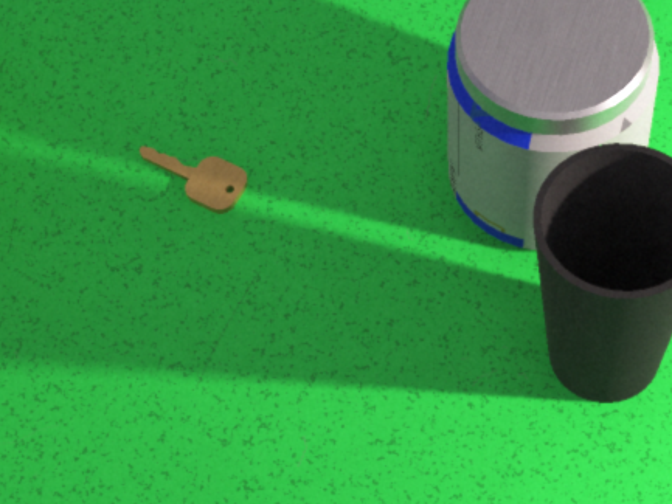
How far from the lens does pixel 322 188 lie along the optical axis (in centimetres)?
88.7

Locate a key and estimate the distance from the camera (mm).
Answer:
(204, 180), 888 mm

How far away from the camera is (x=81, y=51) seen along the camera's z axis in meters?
0.929

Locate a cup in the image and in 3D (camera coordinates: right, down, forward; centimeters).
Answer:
[616, 245], at (11.2, -0.2, 81.2)

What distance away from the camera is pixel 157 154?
0.896 metres

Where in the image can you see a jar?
[542, 82]

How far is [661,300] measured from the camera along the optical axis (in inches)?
29.02

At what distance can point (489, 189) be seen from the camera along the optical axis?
2.732ft

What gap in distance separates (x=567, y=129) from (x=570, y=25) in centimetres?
4.3

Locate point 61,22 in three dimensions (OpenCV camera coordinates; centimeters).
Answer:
(-12.6, -10.5, 93.7)

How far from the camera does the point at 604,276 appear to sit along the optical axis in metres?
0.831

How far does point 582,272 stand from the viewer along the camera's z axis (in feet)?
2.703

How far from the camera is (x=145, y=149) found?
0.898 metres

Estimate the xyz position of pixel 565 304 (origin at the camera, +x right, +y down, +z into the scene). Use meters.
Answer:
(0.085, 0.020, 0.756)
